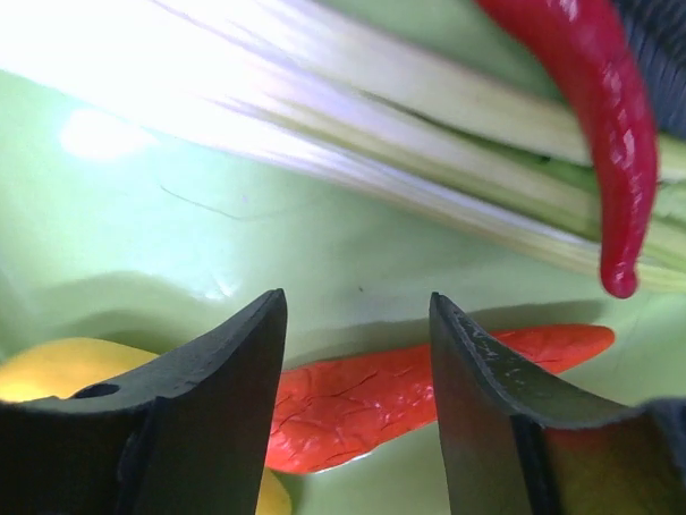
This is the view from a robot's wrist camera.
Depth estimate for the lime-green plastic tray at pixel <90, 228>, please. No need to be exact. Answer: Depth: 7 in.
lateral delta fingertips to the lime-green plastic tray
No need to be exact. Answer: Close to 4 in to the left.
Do I correct left or right to get aligned with the yellow toy fruit at pixel <66, 364>? Answer: Left.
